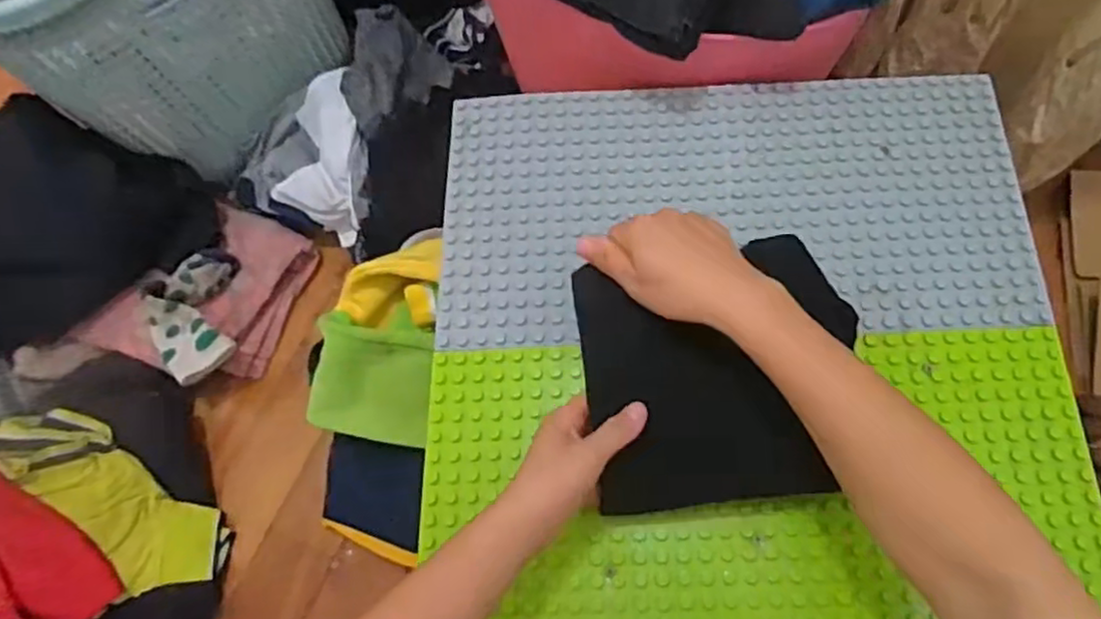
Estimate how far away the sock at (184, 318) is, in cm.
85.8
